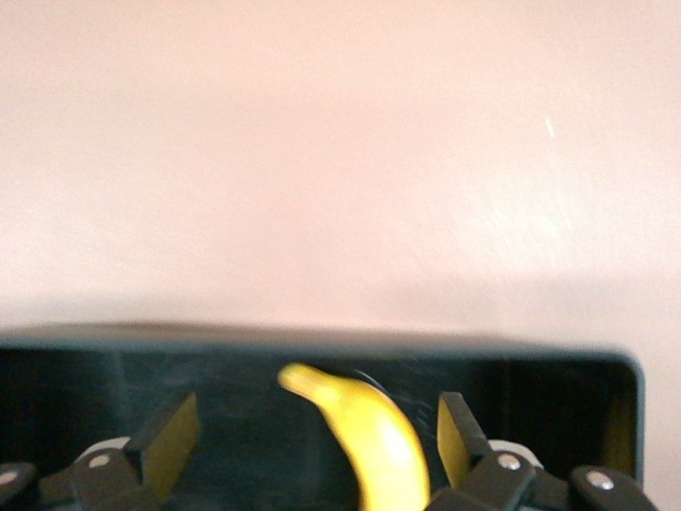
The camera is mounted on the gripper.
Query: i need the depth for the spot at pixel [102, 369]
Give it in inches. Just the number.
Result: 9.9
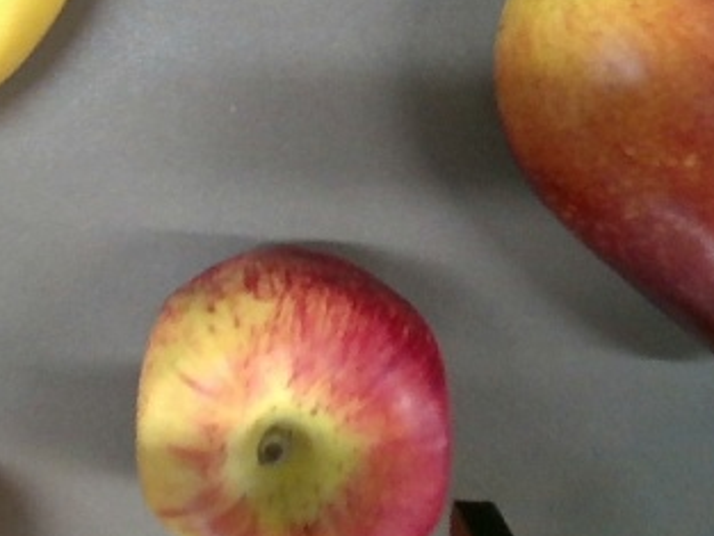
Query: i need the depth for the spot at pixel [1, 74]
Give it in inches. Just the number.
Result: 7.7
